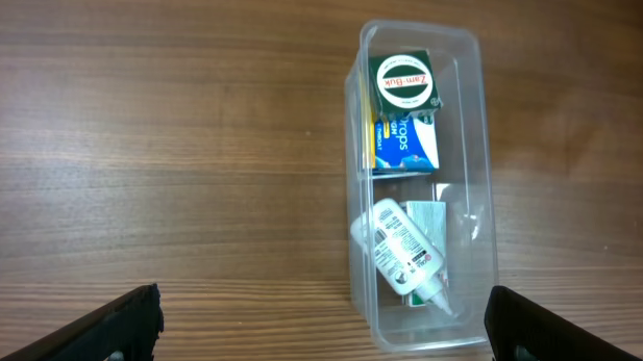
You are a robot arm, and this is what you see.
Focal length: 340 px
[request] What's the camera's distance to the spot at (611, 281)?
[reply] 462 millimetres
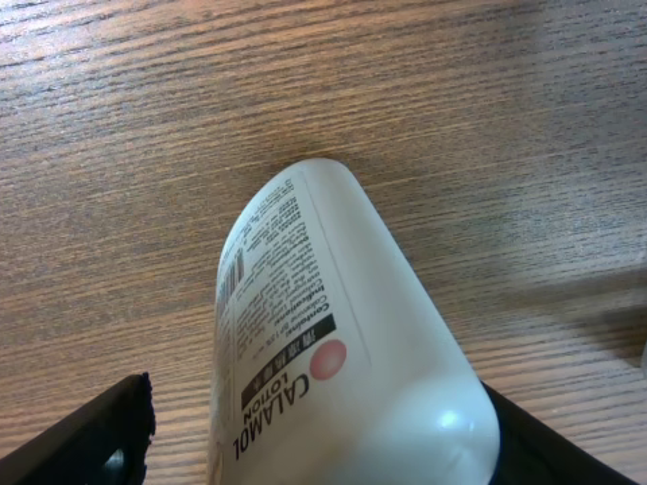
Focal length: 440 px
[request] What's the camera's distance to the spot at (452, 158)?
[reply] 138 millimetres
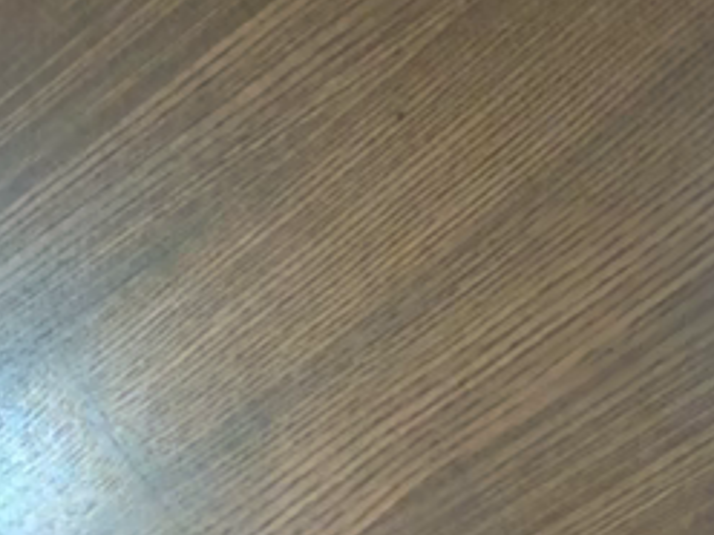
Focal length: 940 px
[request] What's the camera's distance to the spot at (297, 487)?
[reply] 290 millimetres
